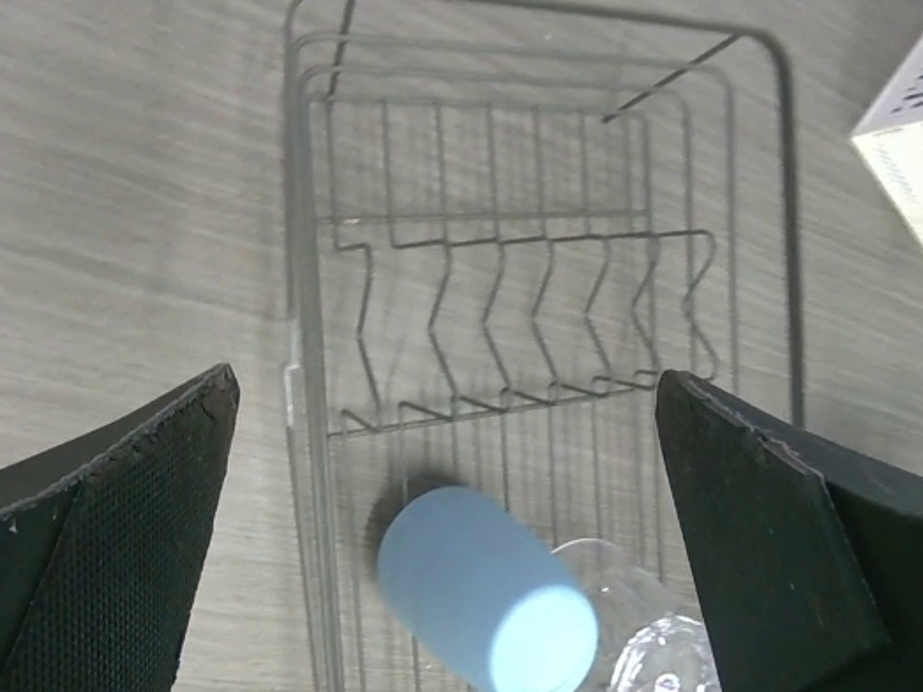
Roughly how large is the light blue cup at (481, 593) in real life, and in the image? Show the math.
True size ≈ 11.8 cm
Edges: (397, 516), (580, 682)
Size in the image = √((580 − 397)² + (682 − 516)²) = 247 px
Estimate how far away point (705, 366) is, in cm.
47.0
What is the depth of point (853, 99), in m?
0.52
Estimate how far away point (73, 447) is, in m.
0.10
